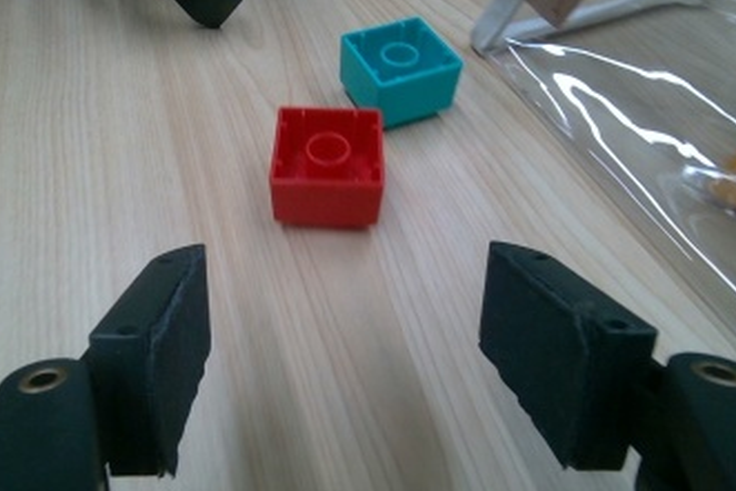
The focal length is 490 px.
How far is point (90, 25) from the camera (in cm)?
21.8
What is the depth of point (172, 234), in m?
0.152
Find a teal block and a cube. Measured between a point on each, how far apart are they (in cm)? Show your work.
Teal block: at (399, 65), depth ≈ 16.3 cm
Cube: at (327, 163), depth ≈ 13.7 cm
Gap in the image plane ≈ 4.5 cm
Depth gap = 16.3 - 13.7 = 2.6 cm
Straight-line distance = √(gap in the image plane² + depth gap²) = √(4.5² + 2.6²) = 5.2 cm
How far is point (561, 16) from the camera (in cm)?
16.9
